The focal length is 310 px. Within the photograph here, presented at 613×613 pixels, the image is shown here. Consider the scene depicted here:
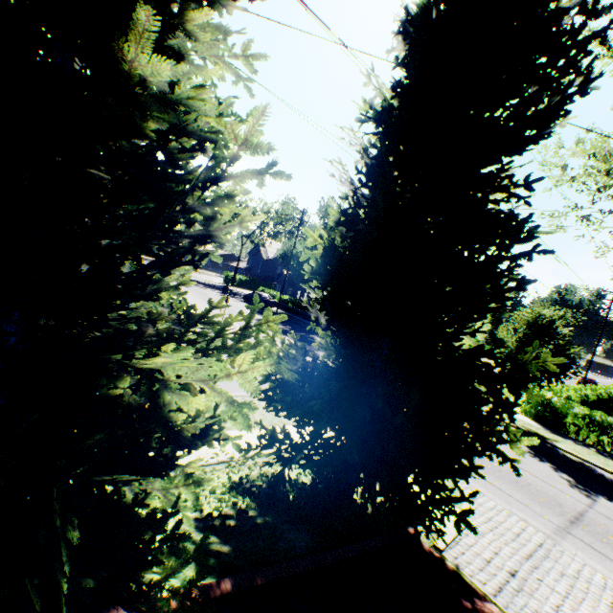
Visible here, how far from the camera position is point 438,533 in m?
4.33

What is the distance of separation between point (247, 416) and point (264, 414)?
7326mm

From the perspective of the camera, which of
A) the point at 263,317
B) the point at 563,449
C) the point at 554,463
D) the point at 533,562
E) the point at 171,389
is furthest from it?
the point at 563,449

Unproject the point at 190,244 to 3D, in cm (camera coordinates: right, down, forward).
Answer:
(-120, -64, 315)

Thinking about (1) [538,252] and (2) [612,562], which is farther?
(2) [612,562]

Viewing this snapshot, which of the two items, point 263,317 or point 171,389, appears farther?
point 263,317

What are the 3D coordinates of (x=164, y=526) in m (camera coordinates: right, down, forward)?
(-1.16, 1.79, 2.49)

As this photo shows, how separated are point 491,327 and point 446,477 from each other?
86.2 meters

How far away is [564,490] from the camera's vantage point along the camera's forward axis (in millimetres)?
9969

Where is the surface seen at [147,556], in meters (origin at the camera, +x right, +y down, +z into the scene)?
(-1.24, 1.94, 2.38)

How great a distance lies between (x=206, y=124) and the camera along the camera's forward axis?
296 centimetres

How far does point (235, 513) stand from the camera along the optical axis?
15.9 ft

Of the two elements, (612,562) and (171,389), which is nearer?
(171,389)

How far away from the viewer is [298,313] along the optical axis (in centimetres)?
3672

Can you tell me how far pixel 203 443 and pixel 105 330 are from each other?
1.73 metres

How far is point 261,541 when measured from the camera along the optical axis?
14.7ft

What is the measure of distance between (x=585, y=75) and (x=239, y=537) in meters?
8.39

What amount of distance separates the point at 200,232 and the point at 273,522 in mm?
4753

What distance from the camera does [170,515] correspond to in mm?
2527

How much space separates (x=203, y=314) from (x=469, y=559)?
690 centimetres

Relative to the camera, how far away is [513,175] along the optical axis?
498cm

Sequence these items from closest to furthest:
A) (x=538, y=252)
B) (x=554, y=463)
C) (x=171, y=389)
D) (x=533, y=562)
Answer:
(x=171, y=389) → (x=538, y=252) → (x=533, y=562) → (x=554, y=463)

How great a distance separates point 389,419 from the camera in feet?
14.8
